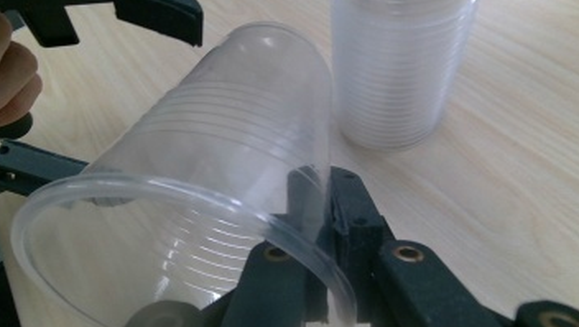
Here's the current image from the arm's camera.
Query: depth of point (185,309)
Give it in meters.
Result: Estimated at 0.058 m.
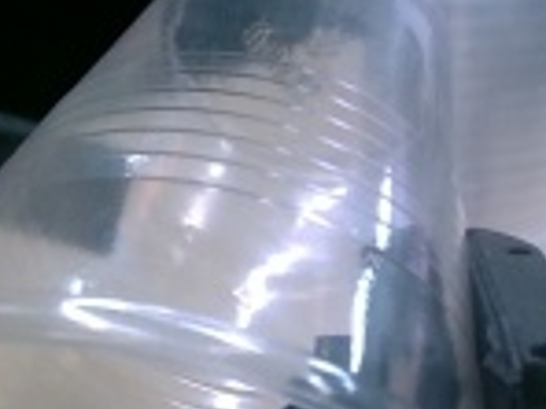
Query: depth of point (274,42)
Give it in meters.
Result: Estimated at 0.116 m.
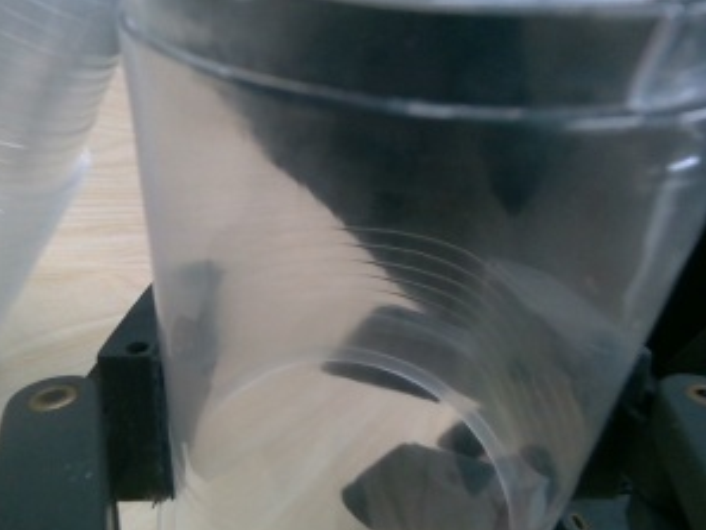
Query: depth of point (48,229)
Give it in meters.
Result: Estimated at 0.155 m.
